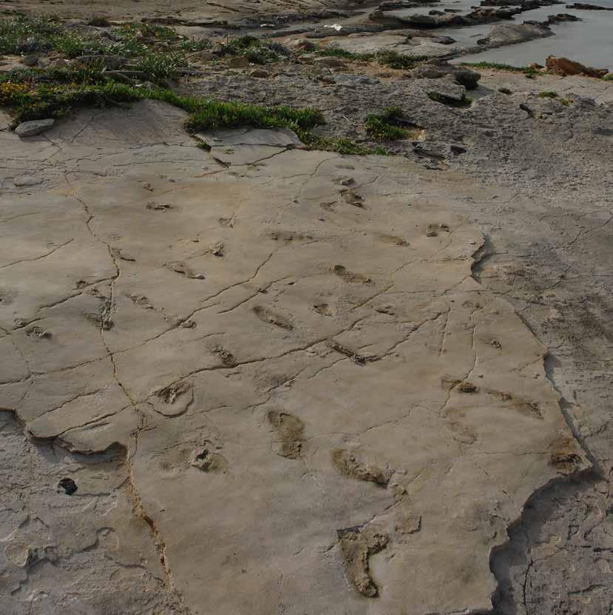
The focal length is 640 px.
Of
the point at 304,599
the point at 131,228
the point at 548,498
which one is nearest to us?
the point at 304,599

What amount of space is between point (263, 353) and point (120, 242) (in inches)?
65.5

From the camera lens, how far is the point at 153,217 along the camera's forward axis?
518cm

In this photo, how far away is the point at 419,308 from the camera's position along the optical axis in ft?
14.3

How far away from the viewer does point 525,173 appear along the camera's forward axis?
6859 mm

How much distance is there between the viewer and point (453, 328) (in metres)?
4.19

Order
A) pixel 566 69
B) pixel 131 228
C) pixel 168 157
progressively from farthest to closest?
pixel 566 69 → pixel 168 157 → pixel 131 228

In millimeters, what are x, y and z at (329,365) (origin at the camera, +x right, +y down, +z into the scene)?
(135, 343, 3758)

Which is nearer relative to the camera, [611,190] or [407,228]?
[407,228]

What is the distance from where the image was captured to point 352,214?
5527mm

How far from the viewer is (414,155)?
23.2ft

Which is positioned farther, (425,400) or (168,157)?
(168,157)

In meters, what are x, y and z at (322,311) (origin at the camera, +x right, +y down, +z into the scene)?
(0.11, 0.03, 4.23)

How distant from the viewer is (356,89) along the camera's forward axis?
8.67 m

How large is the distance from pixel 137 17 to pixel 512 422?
49.3 ft

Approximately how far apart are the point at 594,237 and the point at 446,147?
226 cm

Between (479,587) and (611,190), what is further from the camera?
(611,190)

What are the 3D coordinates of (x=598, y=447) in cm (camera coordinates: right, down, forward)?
(158, 75, 345)

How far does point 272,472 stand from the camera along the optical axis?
3062 millimetres

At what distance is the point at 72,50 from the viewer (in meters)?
9.01

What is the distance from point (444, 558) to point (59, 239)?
136 inches

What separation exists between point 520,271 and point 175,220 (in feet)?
9.06

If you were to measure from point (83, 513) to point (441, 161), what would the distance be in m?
5.44
